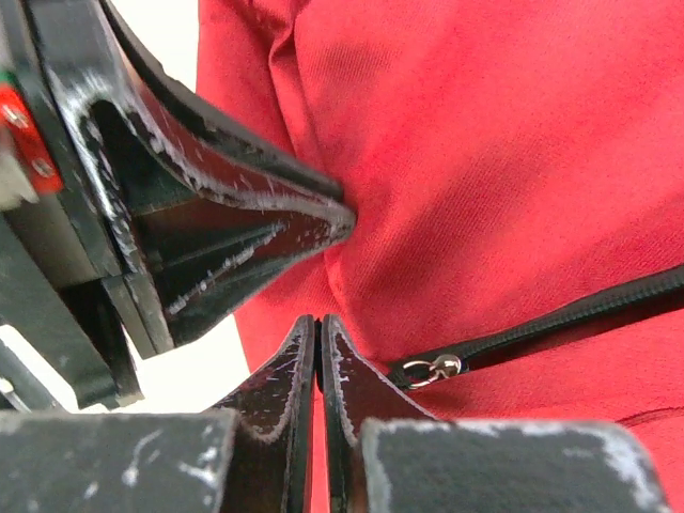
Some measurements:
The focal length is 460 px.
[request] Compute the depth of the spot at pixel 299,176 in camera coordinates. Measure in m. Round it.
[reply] 0.16 meters.
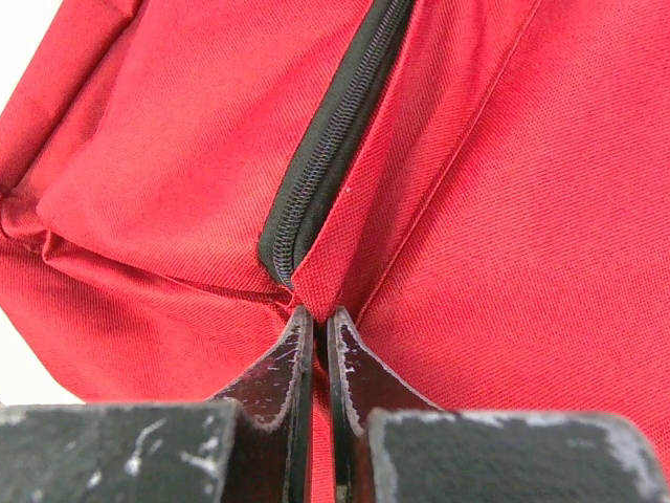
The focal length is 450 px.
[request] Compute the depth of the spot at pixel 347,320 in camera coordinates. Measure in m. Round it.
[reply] 0.13 meters.
